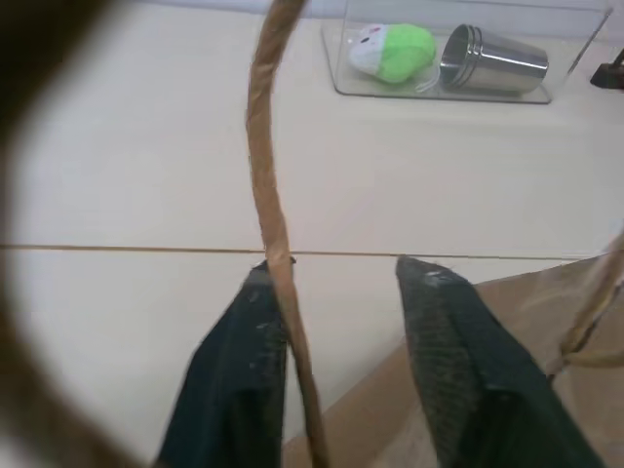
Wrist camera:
In the depth comparison of the spot at [489, 90] and the spot at [247, 344], the closer one is the spot at [247, 344].
In the depth comparison of the spot at [458, 37] and the spot at [328, 43], the closer one is the spot at [458, 37].
The 3D distance between the spot at [247, 344] and the spot at [458, 37] comes to 40.4 centimetres.
Along the camera's viewing axis, the spot at [542, 82] is 39.4 centimetres out.
The straight-line distance between the spot at [328, 43] and the spot at [489, 90] is 18.1 centimetres.
Relative to the camera, the spot at [462, 104] sits at a depth of 38.6 centimetres.
